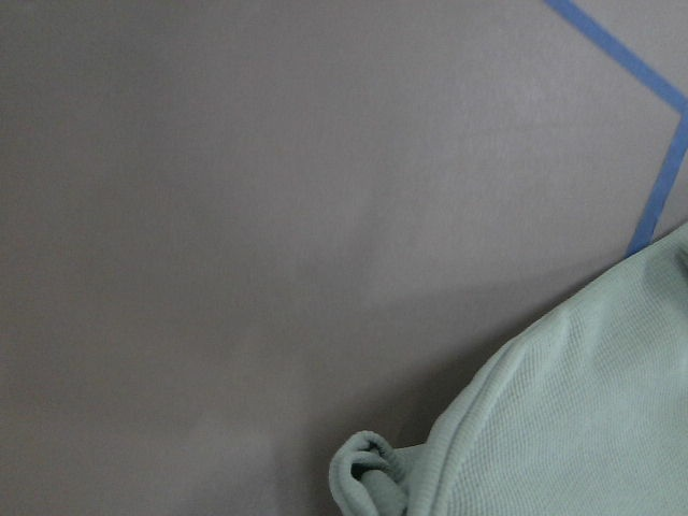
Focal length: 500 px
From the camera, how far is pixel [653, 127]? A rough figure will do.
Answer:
9 in
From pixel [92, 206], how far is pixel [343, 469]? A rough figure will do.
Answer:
5 in
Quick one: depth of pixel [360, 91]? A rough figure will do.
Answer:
8 in
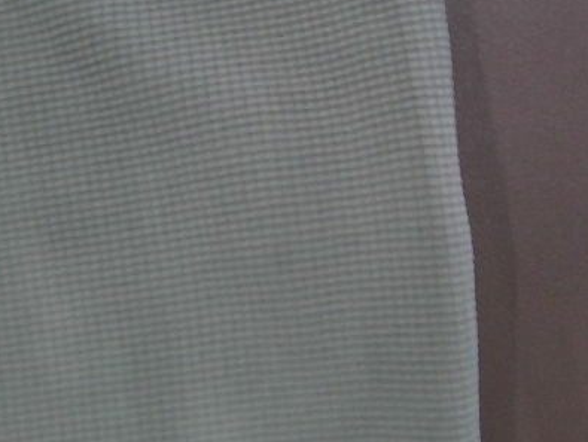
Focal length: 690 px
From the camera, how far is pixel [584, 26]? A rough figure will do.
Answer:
6 in
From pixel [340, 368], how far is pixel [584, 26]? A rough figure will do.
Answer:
4 in
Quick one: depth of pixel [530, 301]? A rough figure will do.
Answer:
6 in
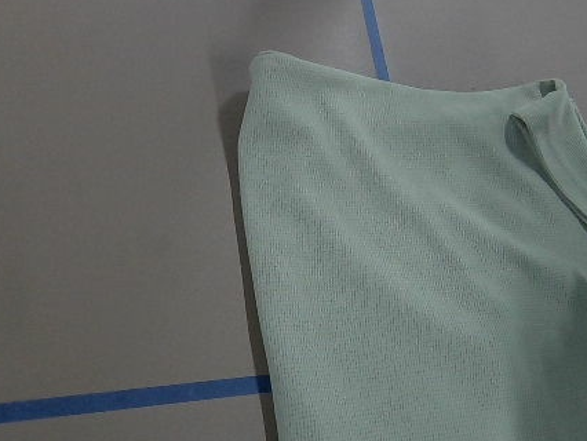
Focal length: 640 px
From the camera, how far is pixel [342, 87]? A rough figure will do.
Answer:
18 in
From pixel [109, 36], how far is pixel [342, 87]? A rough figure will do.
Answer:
7 in
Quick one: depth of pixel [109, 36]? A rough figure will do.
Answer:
17 in
